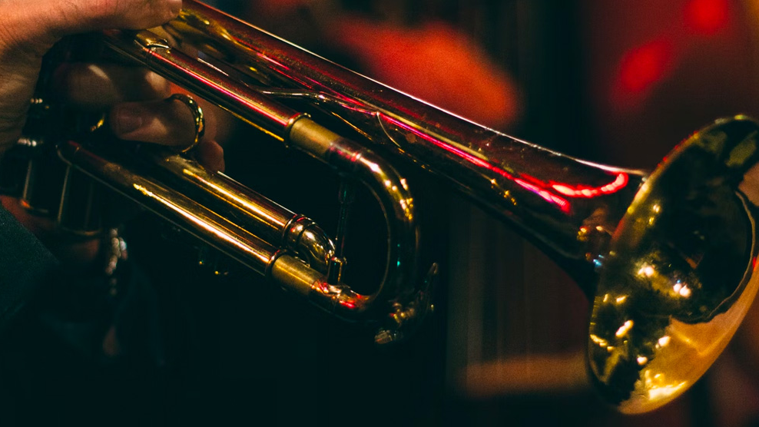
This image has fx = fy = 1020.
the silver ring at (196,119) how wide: About 2 cm
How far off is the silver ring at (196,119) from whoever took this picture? About 43 cm
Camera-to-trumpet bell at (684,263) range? About 40 cm
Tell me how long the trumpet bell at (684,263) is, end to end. About 13 cm
